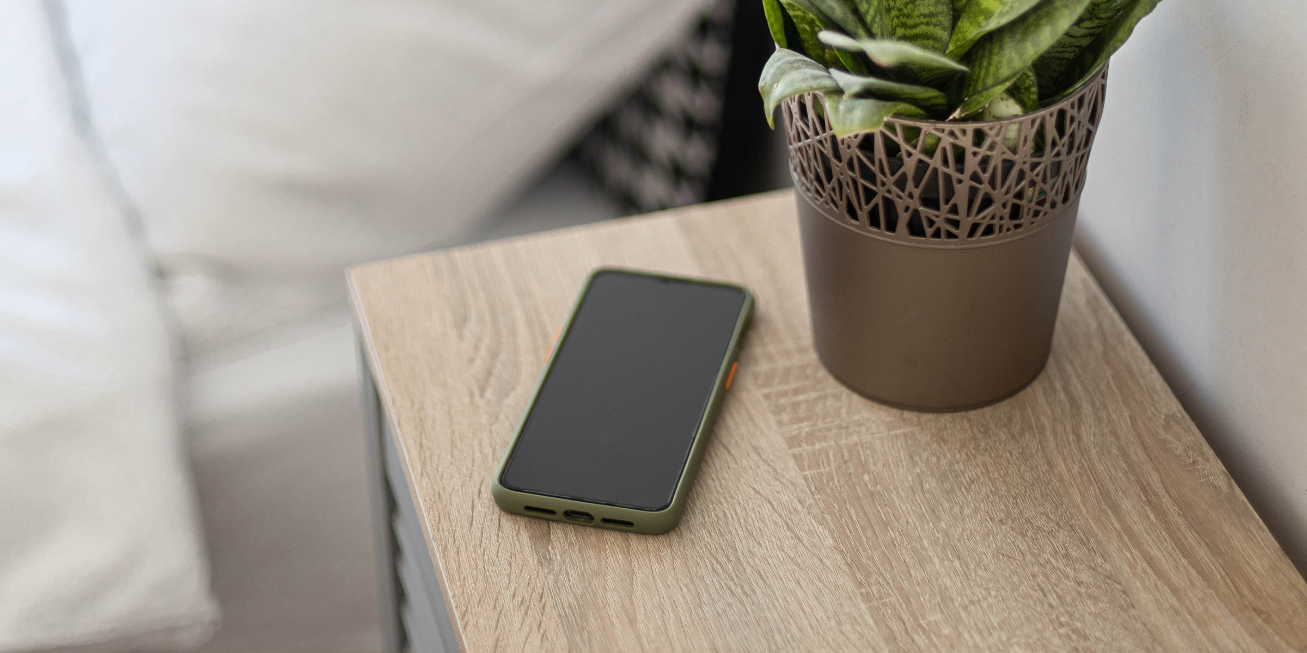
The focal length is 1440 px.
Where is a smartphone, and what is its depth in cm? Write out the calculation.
Position in the image: (625, 401)
Edge pixels: (552, 519), (701, 281)
Span in the image = √((701 - 552)² + (519 - 281)²) = 281 px
Actual span ≈ 13.9 cm
Distance = focal length × actual span / span in the image = 1440 × 13.9 / 281 = 71.2 cm
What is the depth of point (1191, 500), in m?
0.658
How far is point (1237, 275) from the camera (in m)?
0.664
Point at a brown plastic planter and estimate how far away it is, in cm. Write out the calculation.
Position in the image: (939, 246)
Edge pixels: (853, 387), (1103, 71)
Span in the image = √((1103 - 853)² + (387 - 71)²) = 403 px
Actual span ≈ 18.1 cm
Distance = focal length × actual span / span in the image = 1440 × 18.1 / 403 = 64.7 cm
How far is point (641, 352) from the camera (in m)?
0.741
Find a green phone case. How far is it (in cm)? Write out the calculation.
Position in the image: (691, 461)
Edge pixels: (561, 519), (749, 291)
Span in the image = √((749 - 561)² + (519 - 291)²) = 296 px
Actual span ≈ 13.5 cm
Distance = focal length × actual span / span in the image = 1440 × 13.5 / 296 = 65.7 cm
